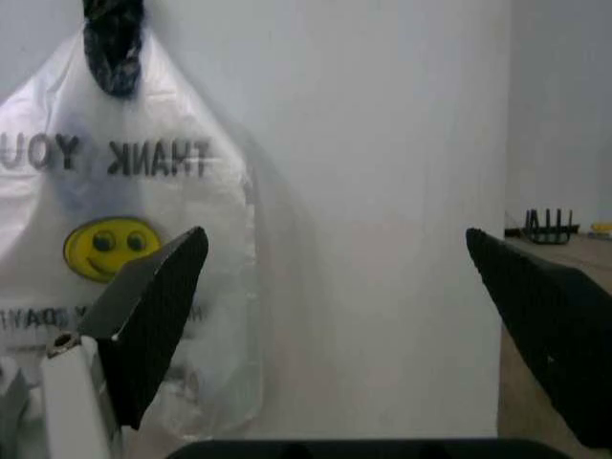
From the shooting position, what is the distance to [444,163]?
1.332 feet

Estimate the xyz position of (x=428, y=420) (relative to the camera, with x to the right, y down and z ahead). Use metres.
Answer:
(0.175, 0.196, 0.429)

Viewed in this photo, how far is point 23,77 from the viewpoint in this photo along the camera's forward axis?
35.1cm

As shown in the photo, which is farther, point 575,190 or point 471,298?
point 575,190

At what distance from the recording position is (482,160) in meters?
0.410

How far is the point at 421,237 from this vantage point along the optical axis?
16.10 inches

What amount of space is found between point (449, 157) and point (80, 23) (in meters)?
0.464

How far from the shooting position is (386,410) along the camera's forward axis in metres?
0.423

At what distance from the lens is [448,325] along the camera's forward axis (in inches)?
16.46

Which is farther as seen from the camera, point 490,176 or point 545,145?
point 545,145

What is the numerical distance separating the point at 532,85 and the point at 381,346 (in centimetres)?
264.2

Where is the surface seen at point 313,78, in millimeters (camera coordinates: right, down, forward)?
(13, -144, 388)

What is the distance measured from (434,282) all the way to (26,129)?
1.659 feet

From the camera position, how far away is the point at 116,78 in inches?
13.77

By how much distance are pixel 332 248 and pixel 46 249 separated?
0.324m

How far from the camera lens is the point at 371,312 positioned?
410mm

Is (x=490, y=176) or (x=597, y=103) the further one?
(x=597, y=103)

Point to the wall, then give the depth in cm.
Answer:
(382, 191), 40.2 cm
